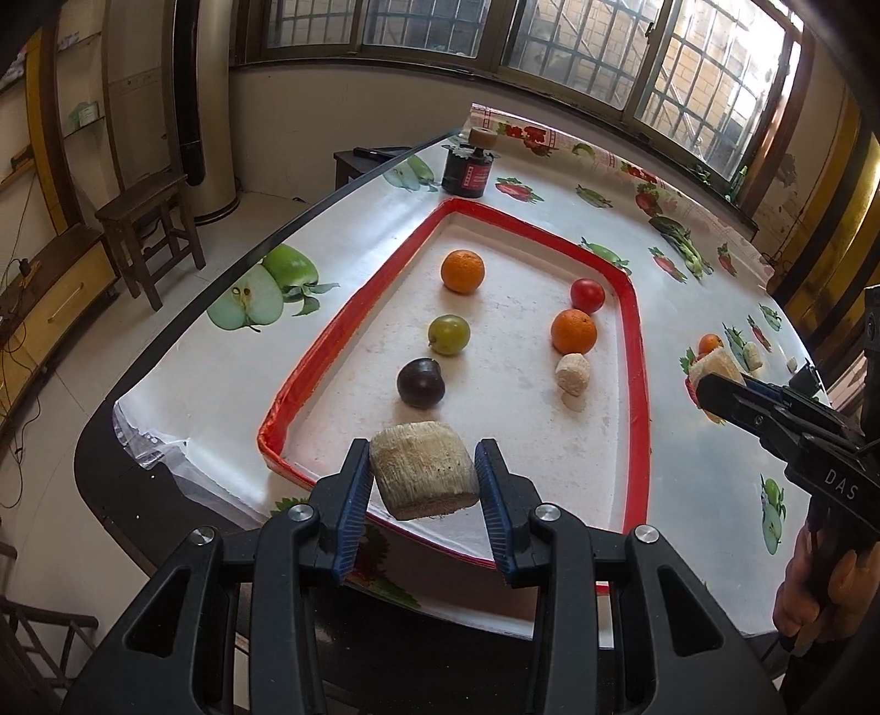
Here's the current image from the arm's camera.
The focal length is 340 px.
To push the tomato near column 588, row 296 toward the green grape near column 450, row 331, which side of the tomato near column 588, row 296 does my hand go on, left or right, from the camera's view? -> right
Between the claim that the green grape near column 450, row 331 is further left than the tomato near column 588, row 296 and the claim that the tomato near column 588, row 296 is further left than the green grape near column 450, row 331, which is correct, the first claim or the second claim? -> the first claim
